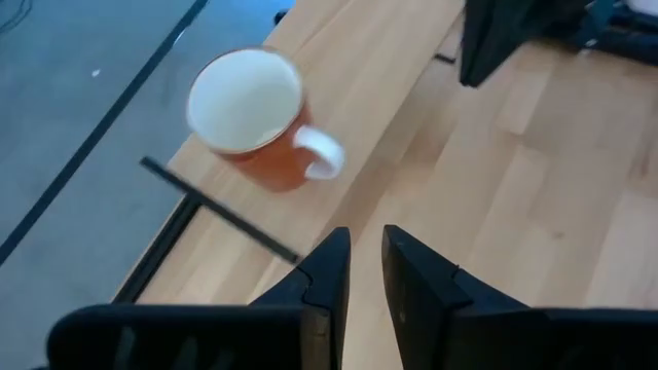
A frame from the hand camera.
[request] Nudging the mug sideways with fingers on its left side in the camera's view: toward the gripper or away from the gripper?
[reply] Toward the gripper.
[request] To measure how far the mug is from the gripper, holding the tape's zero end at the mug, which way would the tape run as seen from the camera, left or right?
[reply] Right.
